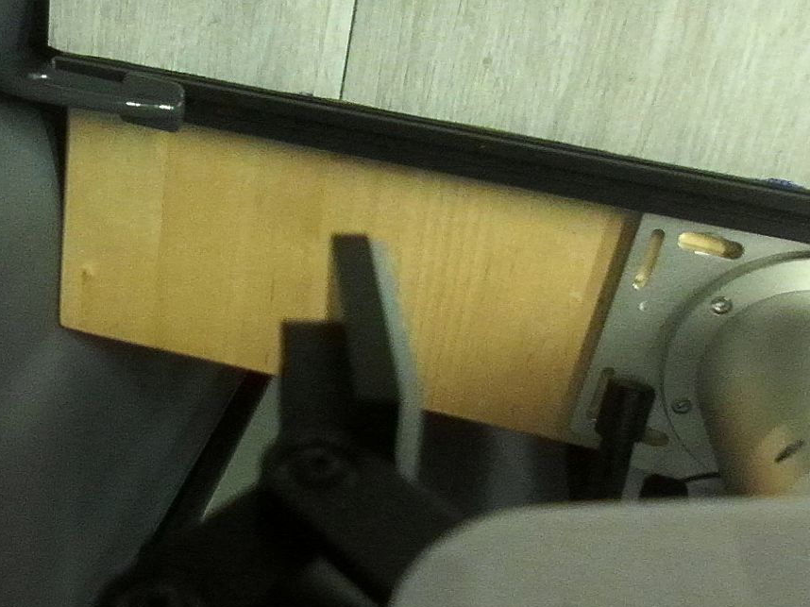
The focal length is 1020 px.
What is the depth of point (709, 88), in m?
0.460
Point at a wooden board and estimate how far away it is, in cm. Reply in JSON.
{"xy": [206, 210], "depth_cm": 54.6}
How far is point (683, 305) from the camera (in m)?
0.497
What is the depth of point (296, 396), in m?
0.123
